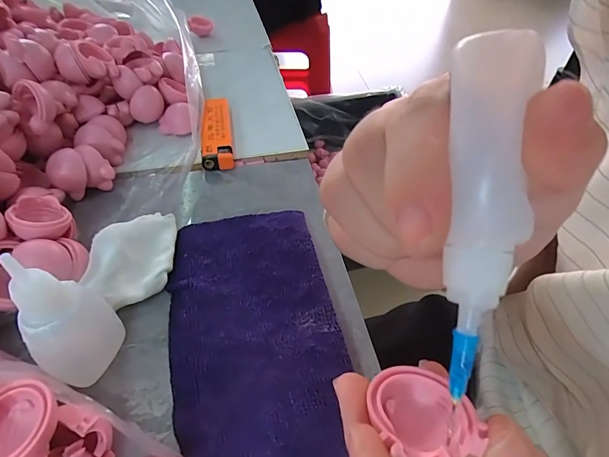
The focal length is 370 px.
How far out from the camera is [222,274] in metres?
0.21

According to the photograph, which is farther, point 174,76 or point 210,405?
point 174,76

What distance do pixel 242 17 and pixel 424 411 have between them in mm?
726

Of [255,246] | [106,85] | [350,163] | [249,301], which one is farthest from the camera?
[106,85]

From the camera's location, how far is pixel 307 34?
4.165 feet

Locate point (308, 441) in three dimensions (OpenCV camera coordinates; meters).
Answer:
(0.001, 0.089, 0.157)

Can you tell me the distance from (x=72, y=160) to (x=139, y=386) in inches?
5.93

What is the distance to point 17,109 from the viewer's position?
0.750ft

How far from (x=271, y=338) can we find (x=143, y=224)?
103mm

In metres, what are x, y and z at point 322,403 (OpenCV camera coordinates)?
(0.008, 0.077, 0.166)

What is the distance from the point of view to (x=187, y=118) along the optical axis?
0.965 feet

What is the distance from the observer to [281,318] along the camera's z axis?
0.20 meters

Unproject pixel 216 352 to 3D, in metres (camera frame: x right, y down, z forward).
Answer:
(-0.043, 0.060, 0.180)

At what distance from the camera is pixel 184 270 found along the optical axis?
0.21 m

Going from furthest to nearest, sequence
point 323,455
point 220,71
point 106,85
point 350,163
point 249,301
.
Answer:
1. point 220,71
2. point 106,85
3. point 249,301
4. point 323,455
5. point 350,163

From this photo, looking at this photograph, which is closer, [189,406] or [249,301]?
[189,406]

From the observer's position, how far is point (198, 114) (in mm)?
298

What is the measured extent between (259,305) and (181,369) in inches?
1.94

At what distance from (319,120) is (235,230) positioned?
3.232 feet

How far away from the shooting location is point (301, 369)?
176 millimetres

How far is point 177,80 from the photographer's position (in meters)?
0.31

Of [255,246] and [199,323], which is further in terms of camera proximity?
[255,246]

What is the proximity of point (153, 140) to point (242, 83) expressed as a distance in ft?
0.40
